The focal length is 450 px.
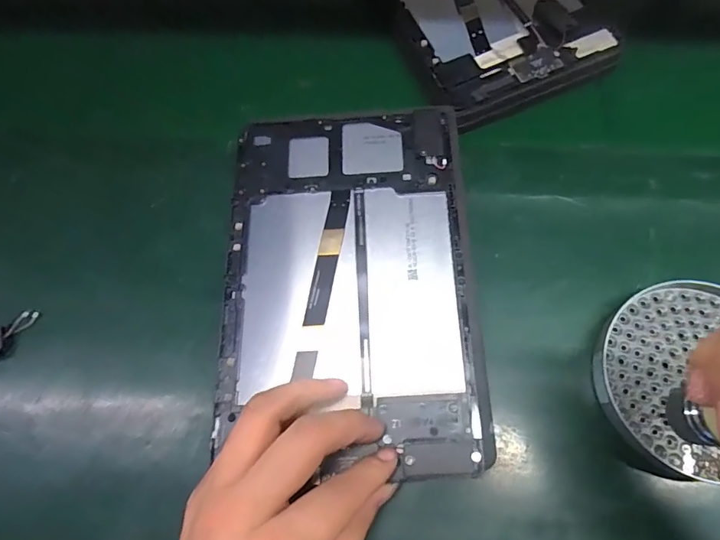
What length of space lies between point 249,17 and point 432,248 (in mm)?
1278

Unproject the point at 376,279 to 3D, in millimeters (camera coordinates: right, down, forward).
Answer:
(11, 6, 285)

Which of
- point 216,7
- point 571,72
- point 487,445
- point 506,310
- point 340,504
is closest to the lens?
point 340,504

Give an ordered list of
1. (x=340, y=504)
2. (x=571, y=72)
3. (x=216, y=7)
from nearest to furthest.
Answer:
(x=340, y=504), (x=571, y=72), (x=216, y=7)

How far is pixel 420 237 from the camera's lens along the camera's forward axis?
0.293 metres

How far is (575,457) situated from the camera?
265 mm

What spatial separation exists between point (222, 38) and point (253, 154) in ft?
3.812

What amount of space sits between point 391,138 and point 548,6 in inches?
6.84

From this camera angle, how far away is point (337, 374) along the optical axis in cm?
27.3

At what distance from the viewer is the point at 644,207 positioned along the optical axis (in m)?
0.306

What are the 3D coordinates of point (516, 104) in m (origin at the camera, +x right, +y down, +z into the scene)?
(0.122, -0.129, 0.343)

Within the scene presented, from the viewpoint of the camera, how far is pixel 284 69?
1.432 metres

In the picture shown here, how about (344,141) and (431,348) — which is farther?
(344,141)

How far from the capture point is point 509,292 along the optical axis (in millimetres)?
305

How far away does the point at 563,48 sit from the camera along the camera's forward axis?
0.339m

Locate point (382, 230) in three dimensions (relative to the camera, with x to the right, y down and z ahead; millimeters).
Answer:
(15, -25, 295)

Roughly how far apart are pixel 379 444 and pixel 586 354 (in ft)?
0.482

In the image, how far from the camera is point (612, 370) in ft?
0.864

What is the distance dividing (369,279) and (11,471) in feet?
0.838

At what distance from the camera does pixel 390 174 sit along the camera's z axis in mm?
310

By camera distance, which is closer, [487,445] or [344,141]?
[487,445]

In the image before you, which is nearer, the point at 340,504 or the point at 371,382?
the point at 340,504

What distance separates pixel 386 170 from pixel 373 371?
0.444ft
